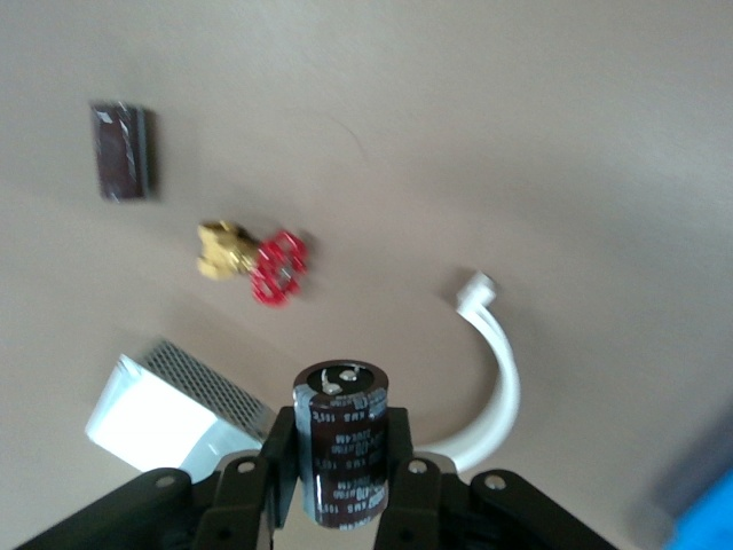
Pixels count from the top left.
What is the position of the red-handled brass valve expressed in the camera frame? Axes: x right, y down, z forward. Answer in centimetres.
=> (-6.1, -1.1, 28.0)
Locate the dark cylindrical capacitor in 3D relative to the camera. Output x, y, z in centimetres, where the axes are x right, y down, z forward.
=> (-0.9, 3.3, 12.7)
